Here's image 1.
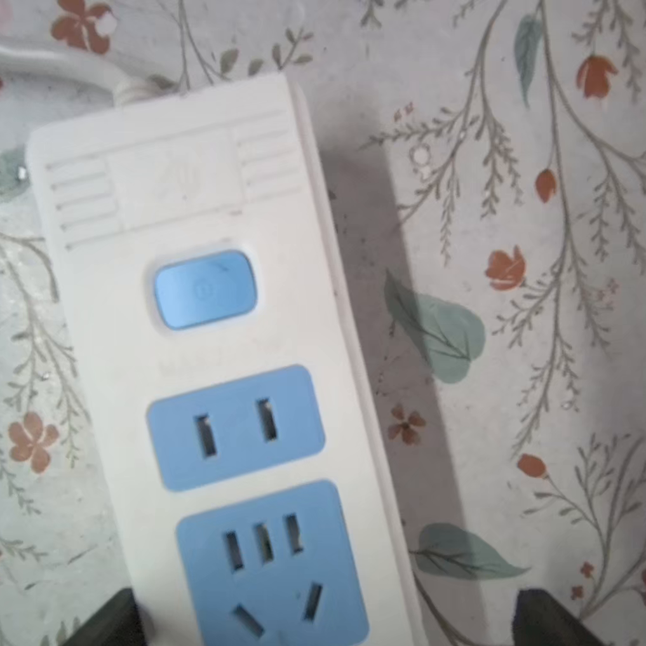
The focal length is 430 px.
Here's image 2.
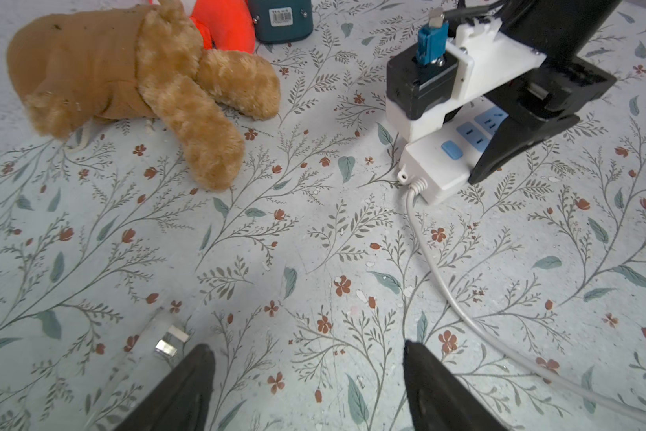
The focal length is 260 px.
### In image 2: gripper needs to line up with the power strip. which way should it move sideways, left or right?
right

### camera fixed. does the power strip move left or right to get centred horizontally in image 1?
right

